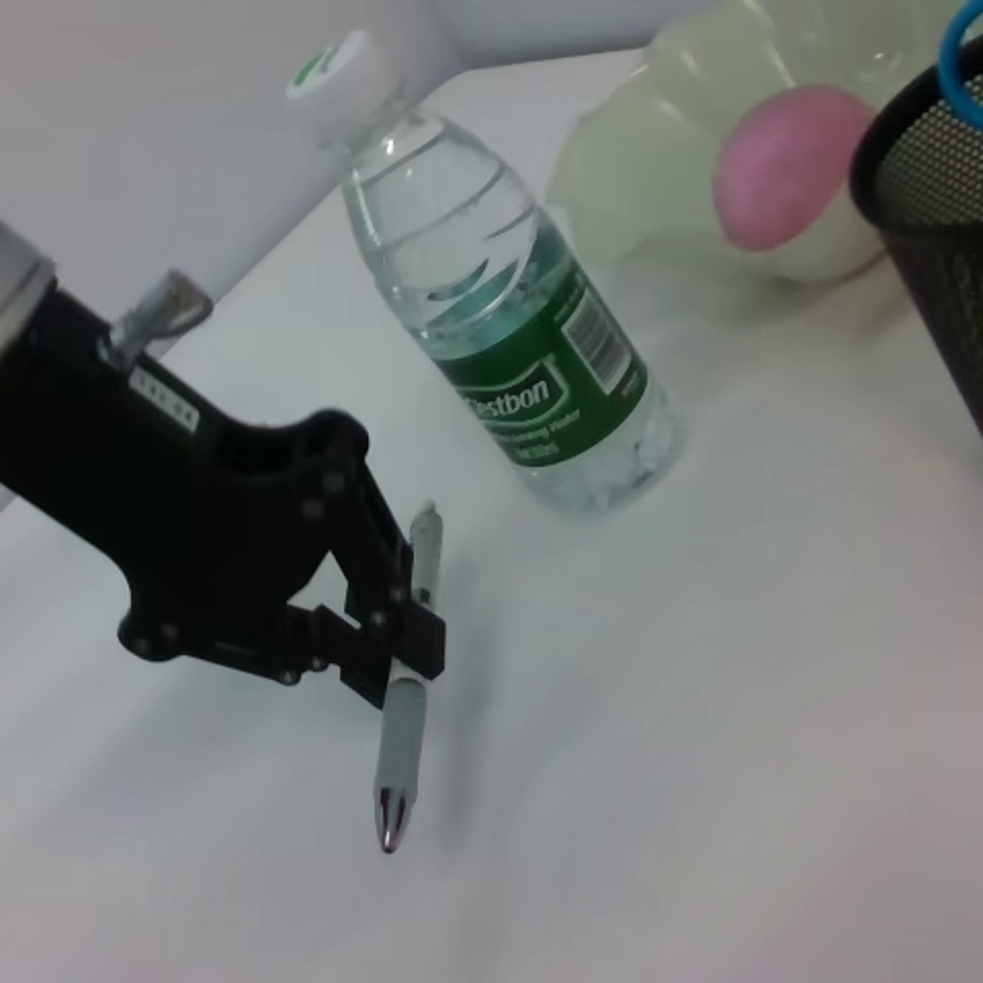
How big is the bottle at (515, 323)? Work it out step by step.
Real size ≈ 17.8 cm
Edge pixels: (316, 58), (638, 487)
Apparent size = √((638 - 316)² + (487 - 58)²) = 536 px
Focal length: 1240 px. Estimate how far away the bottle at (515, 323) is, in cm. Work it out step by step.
Distance = focal length × real size / apparent size = 1240 × 17.8 / 536 = 41.2 cm
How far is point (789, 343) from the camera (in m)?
0.443
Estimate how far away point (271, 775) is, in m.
0.448
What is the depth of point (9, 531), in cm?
79.8
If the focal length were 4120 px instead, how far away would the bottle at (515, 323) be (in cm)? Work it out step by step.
Distance = focal length × real size / apparent size = 4120 × 17.8 / 536 = 136.8 cm
